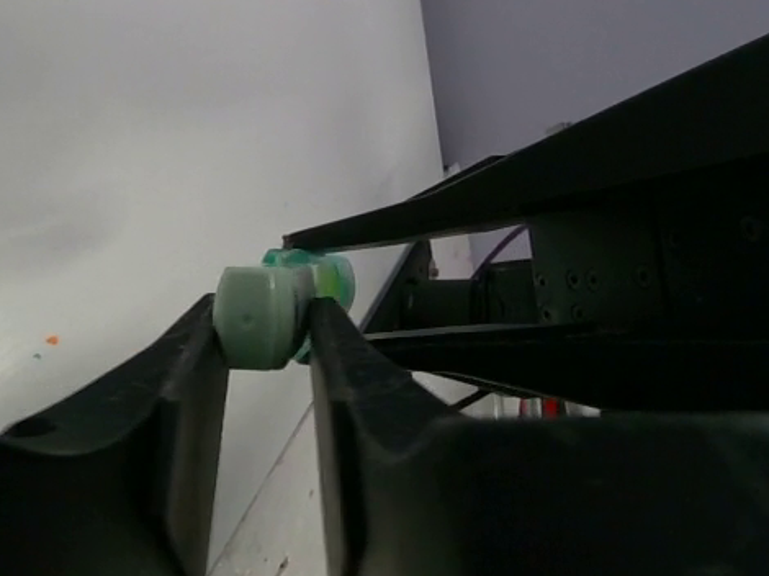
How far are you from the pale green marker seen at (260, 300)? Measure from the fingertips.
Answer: ~2.4 centimetres
